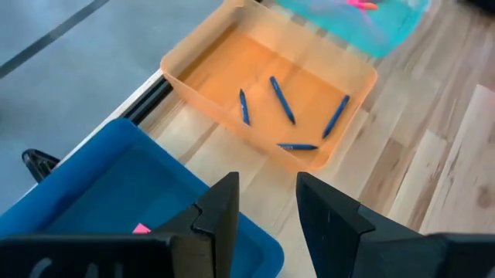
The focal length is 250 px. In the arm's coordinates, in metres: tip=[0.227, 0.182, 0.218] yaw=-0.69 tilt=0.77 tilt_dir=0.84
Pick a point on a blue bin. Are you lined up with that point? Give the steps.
Blue bin: pixel (121, 185)
Spot straight below the gripper: (251, 225)
Offset right in the image ≈ -0.173 m
Offset up in the image ≈ 0.054 m
Image right, in the arm's axes = (cos(yaw), sin(yaw)) = (cos(-0.69), sin(-0.69)) = (0.771, -0.637)
Image up, in the arm's axes = (-sin(yaw), cos(yaw)) = (0.637, 0.771)
Move = offset right × image right + offset up × image up = -0.173 × (0.771, -0.637) + 0.054 × (0.637, 0.771) = (-0.099, 0.152) m
Target = tip + move = (0.227, 0.182) + (-0.099, 0.152) = (0.128, 0.334) m
Distance to move = √((-0.099)² + 0.152²) = 0.181 m
Lined up (within 0.02 m)? 0.181 ≥ 0.02, so no
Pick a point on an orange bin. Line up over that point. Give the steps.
Orange bin: pixel (248, 45)
Spot straight below the gripper: (251, 225)
Offset right in the image ≈ -0.003 m
Offset up in the image ≈ 0.304 m
Image right, in the arm's axes = (cos(yaw), sin(yaw)) = (cos(-0.69), sin(-0.69)) = (0.771, -0.637)
Image up, in the arm's axes = (-sin(yaw), cos(yaw)) = (0.637, 0.771)
Move = offset right × image right + offset up × image up = -0.003 × (0.771, -0.637) + 0.304 × (0.637, 0.771) = (0.191, 0.236) m
Target = tip + move = (0.227, 0.182) + (0.191, 0.236) = (0.418, 0.418) m
Distance to move = √(0.191² + 0.236²) = 0.304 m
Already lined up (within 0.02 m)? 0.304 ≥ 0.02, so no
